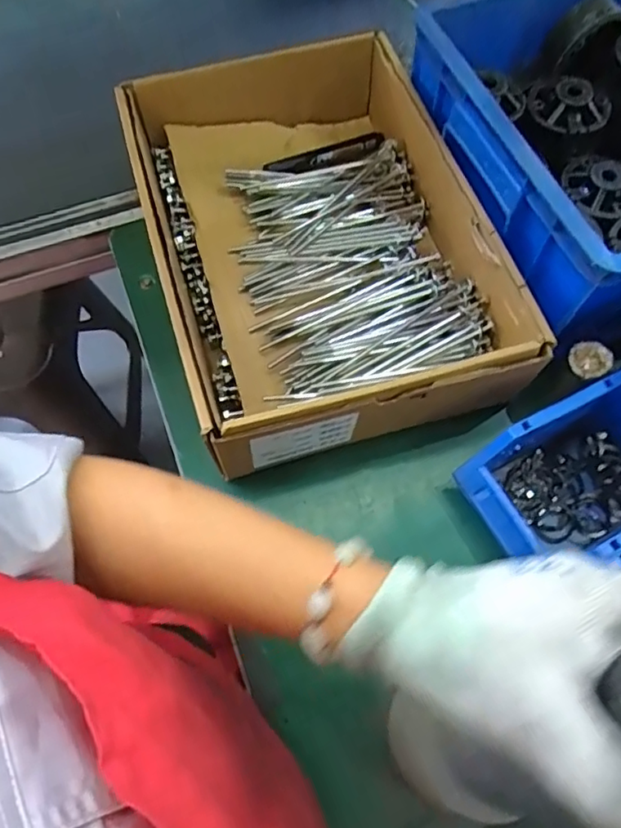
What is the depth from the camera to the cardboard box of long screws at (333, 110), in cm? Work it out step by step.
Edge pixels: (279, 50), (390, 432)
Actual size parallel to the image plane ≈ 35.4 cm
Apparent size = √((390 − 279)² + (432 − 50)²) = 398 px
Focal length ≈ 590 px
Depth = focal length × actual size / apparent size = 590 × 35.4 / 398 = 52.5 cm
